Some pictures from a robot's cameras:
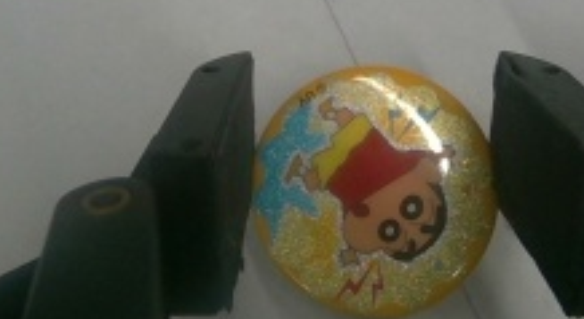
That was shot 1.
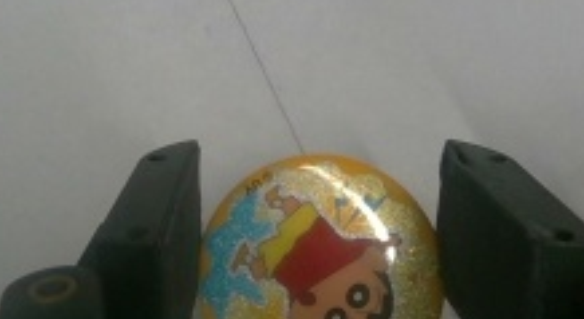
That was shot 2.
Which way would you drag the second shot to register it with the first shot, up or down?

up

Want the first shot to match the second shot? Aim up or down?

up

